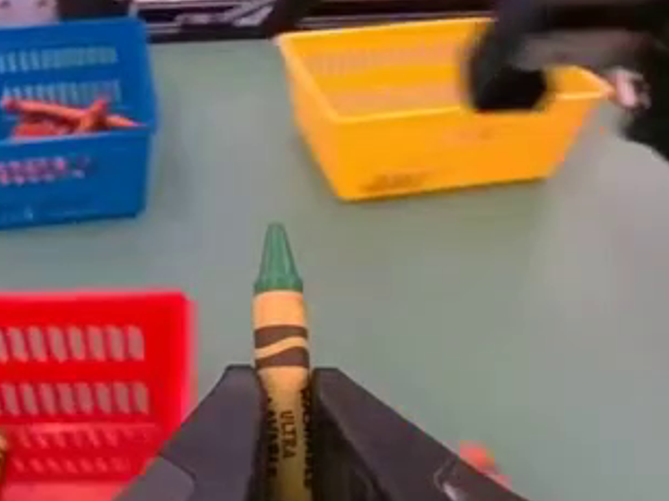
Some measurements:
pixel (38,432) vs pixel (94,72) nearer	pixel (38,432)
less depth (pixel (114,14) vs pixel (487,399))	pixel (487,399)
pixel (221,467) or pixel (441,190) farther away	pixel (441,190)
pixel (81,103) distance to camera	45.0 centimetres
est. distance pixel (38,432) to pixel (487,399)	18.3 centimetres
